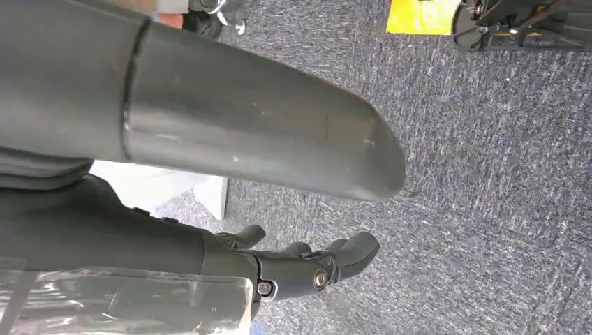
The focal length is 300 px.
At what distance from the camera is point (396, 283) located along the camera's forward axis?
2.389 ft

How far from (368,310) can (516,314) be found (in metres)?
0.354

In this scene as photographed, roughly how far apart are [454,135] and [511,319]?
1.166ft

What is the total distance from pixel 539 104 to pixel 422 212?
291 millimetres

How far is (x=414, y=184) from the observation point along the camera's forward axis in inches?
26.12

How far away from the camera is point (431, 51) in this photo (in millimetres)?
597

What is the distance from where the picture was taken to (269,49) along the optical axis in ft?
3.159

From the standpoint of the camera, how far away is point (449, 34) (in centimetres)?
56.8

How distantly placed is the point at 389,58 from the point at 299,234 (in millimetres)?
589

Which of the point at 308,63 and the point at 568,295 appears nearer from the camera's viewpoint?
the point at 568,295

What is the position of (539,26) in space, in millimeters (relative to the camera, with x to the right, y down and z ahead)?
(355, -209, 436)

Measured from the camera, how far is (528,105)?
1.611 feet

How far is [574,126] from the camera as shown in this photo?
452 millimetres

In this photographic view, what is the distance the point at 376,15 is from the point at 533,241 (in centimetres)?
54.7

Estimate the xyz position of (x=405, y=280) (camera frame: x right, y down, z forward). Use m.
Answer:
(0.257, 0.260, 0.707)

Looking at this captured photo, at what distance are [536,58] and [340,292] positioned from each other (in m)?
0.716

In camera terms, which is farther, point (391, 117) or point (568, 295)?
point (391, 117)

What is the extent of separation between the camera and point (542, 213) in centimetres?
49.5

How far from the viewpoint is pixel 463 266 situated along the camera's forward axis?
604 millimetres

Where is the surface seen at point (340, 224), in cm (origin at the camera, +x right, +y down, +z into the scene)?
(12.2, 15.3, 84.4)

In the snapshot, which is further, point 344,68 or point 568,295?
point 344,68
